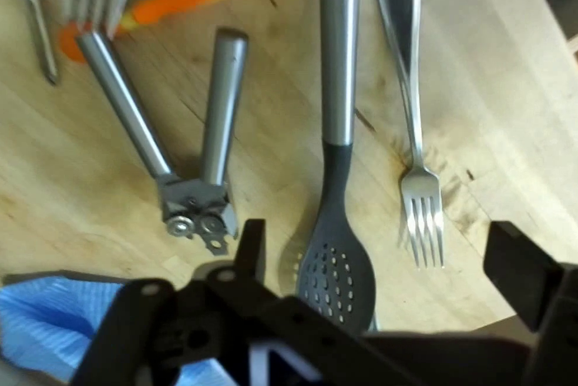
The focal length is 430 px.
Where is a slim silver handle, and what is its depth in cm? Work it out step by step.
Pixel: (231, 43)
Edges: (207, 104), (236, 108)
Span in pixels = sqrt((236 - 207)^2 + (108 - 104)^2) = 29 px
Real span ≈ 1.7 cm
Depth = focal length * real span / span in pixels = 430 * 1.7 / 29 = 25.2 cm
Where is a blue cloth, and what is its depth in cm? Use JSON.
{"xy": [53, 308], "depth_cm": 44.1}
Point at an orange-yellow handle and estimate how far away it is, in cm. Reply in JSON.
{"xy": [168, 5], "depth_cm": 24.6}
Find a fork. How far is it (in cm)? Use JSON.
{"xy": [426, 207], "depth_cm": 32.1}
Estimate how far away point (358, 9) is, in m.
0.23
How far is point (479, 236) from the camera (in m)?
0.33
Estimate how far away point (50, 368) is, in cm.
49.1
